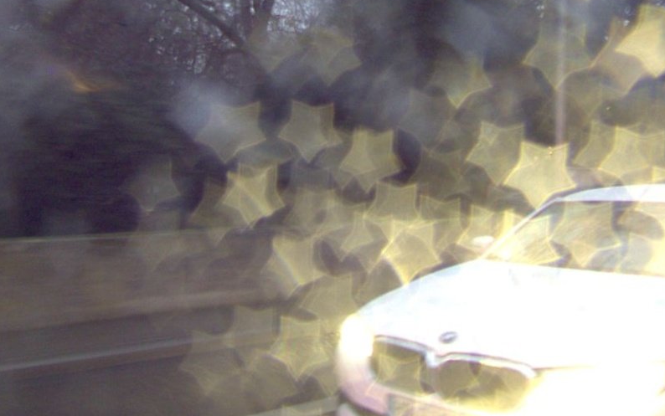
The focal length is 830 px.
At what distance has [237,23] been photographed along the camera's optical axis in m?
25.0

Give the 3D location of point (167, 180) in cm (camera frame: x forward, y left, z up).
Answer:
(941, 191, 30)

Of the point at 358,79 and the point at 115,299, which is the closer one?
the point at 115,299

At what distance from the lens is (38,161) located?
858 cm

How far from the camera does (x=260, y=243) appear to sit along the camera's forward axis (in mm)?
8904

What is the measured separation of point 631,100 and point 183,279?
11573mm

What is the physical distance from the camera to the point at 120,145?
893 centimetres

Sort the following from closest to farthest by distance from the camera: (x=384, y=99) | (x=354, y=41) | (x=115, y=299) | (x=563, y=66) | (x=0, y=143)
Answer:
(x=115, y=299)
(x=0, y=143)
(x=384, y=99)
(x=354, y=41)
(x=563, y=66)

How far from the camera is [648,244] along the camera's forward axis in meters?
6.78

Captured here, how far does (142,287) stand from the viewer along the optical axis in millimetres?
7817

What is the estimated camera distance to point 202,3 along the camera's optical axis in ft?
79.8

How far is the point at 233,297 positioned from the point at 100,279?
1.62m

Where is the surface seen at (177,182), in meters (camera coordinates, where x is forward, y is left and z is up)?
(9.46, 1.80, 0.28)

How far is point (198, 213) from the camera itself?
9.81 meters

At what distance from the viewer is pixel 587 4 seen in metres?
16.8

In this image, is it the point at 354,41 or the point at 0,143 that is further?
the point at 354,41

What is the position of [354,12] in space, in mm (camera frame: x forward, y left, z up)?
(12125, -305, 2748)

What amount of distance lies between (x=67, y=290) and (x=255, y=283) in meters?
2.23

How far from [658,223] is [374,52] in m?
5.80

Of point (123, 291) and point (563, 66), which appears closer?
point (123, 291)

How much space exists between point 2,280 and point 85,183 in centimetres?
218

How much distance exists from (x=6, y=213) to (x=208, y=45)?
14.5m

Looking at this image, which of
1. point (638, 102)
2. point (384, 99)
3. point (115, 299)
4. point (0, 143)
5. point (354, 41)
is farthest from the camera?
point (638, 102)
